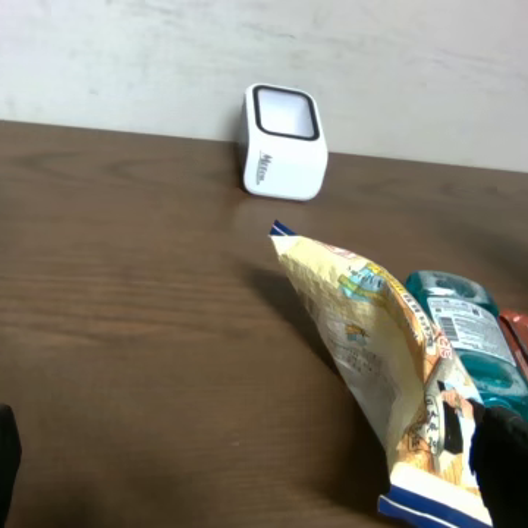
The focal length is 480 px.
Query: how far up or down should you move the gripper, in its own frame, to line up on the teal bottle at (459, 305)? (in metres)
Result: down: 0.117
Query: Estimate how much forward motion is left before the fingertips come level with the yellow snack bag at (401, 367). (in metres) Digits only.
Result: 0.127
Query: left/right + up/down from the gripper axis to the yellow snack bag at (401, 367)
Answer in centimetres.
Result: right: 8.2 / down: 8.3
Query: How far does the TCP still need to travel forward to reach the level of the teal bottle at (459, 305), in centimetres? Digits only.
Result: 24.5
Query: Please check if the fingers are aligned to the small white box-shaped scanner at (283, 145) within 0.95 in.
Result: no
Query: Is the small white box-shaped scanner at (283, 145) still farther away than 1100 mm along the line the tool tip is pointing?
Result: no
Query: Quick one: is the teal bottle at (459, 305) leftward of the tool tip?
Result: no
